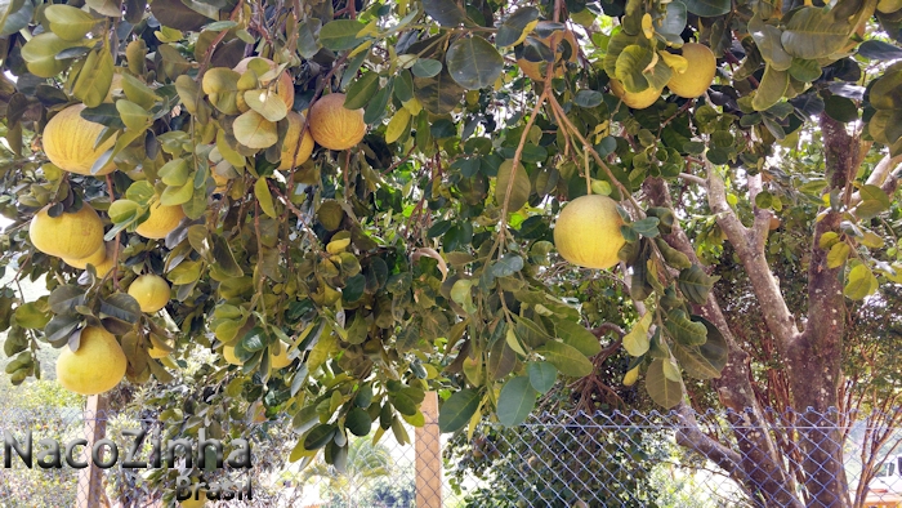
Question: open gripper how much for the yellow grapefruit at (x=589, y=232)? Give it in m. Digits only.
Answer: 0.12

Question: Measure the width of the green leaf at (x=815, y=34) from the image. Give it in m. Digits only.
Answer: 0.08

Question: Is it the yellow grapefruit at (x=589, y=232) or the green leaf at (x=815, y=34) that's closer to the camera?
Answer: green leaf

